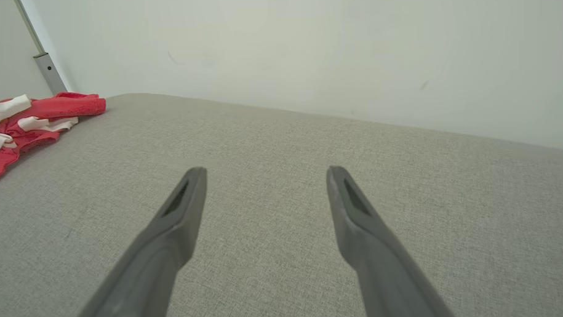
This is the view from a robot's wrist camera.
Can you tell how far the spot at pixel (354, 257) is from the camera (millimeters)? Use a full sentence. In camera coordinates, the spot at pixel (354, 257) has a depth of 84 mm.
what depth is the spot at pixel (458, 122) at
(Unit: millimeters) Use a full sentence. Relative to the camera, the spot at pixel (458, 122) sits at a depth of 511 mm.
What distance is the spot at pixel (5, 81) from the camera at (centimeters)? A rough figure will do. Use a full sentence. Looking through the camera, the spot at pixel (5, 81) is about 82 cm away.
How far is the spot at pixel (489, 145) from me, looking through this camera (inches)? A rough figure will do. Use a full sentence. Seen from the camera, the spot at pixel (489, 145) lies at a depth of 14 in.
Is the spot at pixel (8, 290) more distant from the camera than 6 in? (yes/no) Yes
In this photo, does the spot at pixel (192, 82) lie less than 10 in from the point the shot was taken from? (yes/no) No
